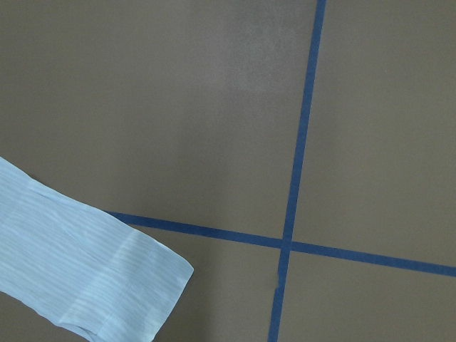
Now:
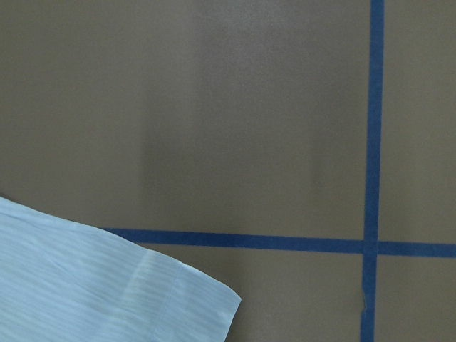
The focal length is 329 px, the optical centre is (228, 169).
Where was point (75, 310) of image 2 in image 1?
[77, 266]
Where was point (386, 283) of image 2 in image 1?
[294, 271]
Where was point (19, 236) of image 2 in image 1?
[45, 210]
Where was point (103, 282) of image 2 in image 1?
[99, 248]
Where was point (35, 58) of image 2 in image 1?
[76, 90]
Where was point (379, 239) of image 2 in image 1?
[292, 240]
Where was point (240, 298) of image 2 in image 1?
[193, 269]
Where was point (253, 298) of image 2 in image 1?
[202, 271]
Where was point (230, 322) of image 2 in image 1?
[184, 285]
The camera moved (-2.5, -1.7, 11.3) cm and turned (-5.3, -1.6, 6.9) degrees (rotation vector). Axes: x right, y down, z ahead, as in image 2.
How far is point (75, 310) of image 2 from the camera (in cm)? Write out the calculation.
In image 1: (77, 266)
Lens distortion: small
Corrected for the turn = (77, 266) rotated by (5.3, 1.6, -6.9) degrees = (102, 249)
Shift in y = 249 − 310 = -61 px
Pixels from centre = 249 − 169 = 80 px
Depth = (focal length × move down − pixels from centre × move ahead) / shift = (329 × (-1.7) − 80 × 11.3) / (-61) = (-559.3 − 904) / (-61) = -1463.3 / (-61) = 24.0 cm
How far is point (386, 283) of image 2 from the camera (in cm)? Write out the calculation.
In image 1: (294, 271)
Lens distortion: small
Corrected for the turn = (294, 271) rotated by (5.3, 1.6, -6.9) degrees = (312, 230)
Shift in x = 312 − 386 = -74 px
Pixels from centre = 312 − 228 = 84 px
Depth = (focal length × move right − pixels from centre × move ahead) / shift = (329 × (-2.5) − 84 × 11.3) / (-74) = (-822.5 − 949.2) / (-74) = -1771.7 / (-74) = 23.9 cm
